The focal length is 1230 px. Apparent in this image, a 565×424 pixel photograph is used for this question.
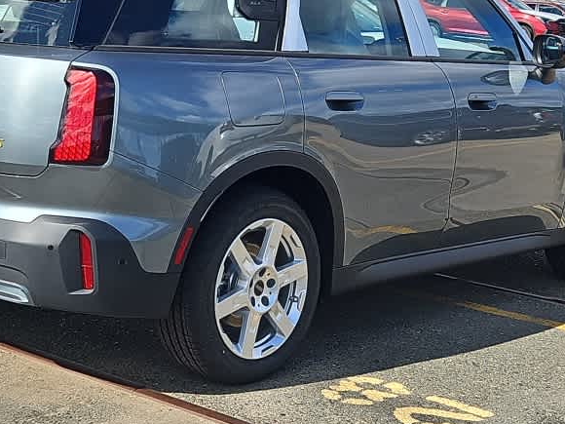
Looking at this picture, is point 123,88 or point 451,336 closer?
point 123,88

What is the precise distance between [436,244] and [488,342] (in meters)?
0.49

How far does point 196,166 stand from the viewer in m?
4.32

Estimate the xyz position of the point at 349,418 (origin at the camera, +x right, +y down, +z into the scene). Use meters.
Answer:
(0.24, 0.73, 4.41)

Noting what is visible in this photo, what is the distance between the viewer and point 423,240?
5470 mm

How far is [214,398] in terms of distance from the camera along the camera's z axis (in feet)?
15.0

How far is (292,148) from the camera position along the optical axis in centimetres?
465

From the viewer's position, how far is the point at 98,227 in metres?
4.16

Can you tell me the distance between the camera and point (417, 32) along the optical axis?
5.43 meters

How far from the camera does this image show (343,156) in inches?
193

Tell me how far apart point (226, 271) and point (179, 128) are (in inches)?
24.8

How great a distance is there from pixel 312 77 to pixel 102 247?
3.81ft

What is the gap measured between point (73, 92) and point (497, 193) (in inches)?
94.9

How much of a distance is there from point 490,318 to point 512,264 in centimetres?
130

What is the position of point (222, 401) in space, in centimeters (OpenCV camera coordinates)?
(-22, 70, 454)

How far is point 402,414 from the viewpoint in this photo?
4501mm

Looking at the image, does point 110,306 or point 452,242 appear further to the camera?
point 452,242

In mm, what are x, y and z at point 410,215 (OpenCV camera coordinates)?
(552, 16, 5334)

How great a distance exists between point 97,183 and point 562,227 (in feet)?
9.95

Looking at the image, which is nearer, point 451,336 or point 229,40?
point 229,40

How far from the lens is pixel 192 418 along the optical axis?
4.30m
